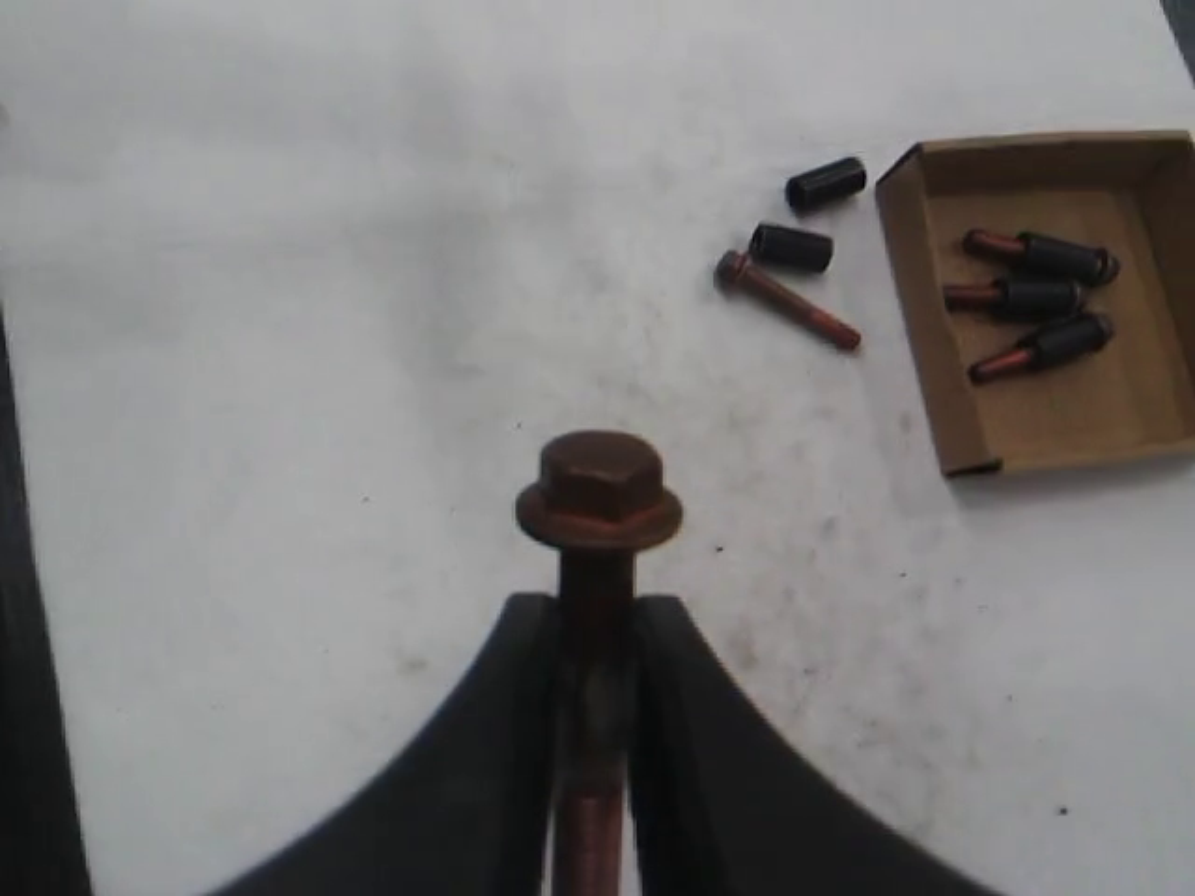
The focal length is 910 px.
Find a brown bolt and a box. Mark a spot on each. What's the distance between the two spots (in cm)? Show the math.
Brown bolt: at (736, 271), depth ≈ 40.2 cm
Box: at (1117, 191), depth ≈ 47.1 cm
Difference across the image ≈ 21.1 cm
Depth difference = 47.1 − 40.2 = 6.9 cm
Straight-line distance = √(difference across the image² + depth difference²) = √(21.1² + 6.9²) = 22.2 cm
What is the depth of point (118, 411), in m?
0.351
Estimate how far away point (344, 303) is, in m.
0.378
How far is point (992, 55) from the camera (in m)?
0.478
